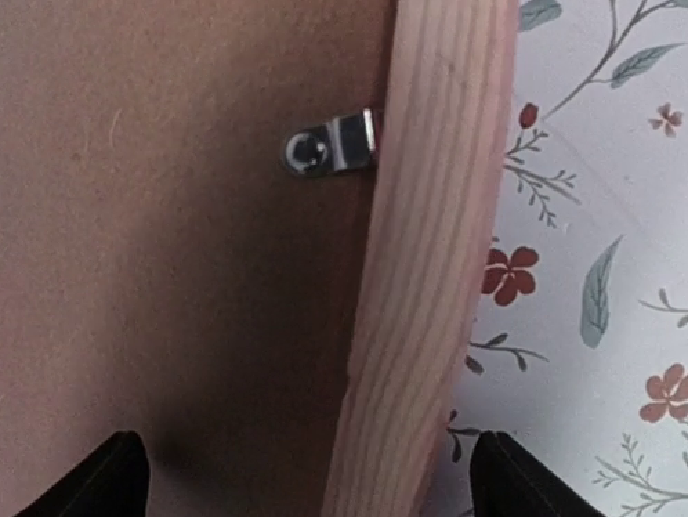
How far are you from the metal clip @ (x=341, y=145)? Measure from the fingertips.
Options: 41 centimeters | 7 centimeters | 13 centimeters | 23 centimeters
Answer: 7 centimeters
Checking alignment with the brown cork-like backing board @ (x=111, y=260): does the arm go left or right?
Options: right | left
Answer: left
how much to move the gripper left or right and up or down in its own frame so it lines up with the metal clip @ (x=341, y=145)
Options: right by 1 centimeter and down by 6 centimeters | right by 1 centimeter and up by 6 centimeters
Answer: right by 1 centimeter and up by 6 centimeters
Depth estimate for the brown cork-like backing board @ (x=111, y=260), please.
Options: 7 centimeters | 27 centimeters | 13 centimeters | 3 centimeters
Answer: 13 centimeters
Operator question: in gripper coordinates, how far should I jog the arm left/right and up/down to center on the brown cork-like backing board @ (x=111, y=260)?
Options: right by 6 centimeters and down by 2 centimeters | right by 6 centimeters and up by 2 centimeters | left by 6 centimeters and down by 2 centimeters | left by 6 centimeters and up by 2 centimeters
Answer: left by 6 centimeters and up by 2 centimeters
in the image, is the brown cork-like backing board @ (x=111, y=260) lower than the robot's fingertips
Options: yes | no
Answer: no
